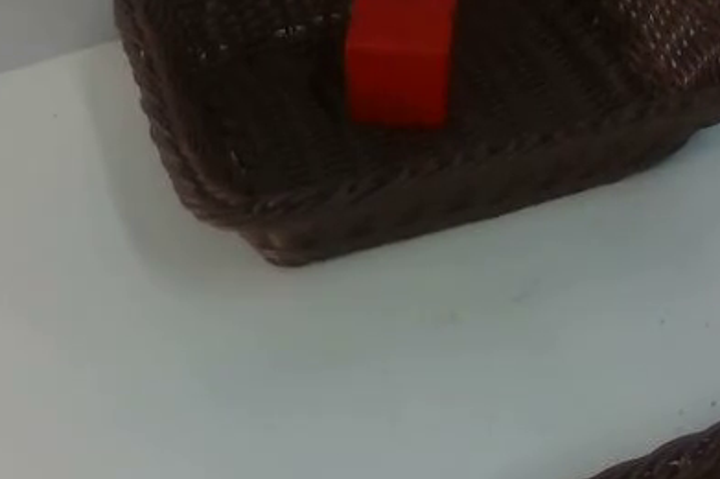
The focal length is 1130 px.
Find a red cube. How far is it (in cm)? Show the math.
Location: (404, 23)
Edges: (345, 50), (449, 59)
Size in pixels = sqrt((449 - 345)^2 + (59 - 50)^2) = 104 px
Physical size: about 5.0 cm
Distance from the camera = focal length * physical size / size in pixels = 1130 * 5.0 / 104 = 54.3 cm
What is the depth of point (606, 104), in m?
0.595
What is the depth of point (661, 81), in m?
0.594
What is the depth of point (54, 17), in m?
0.616
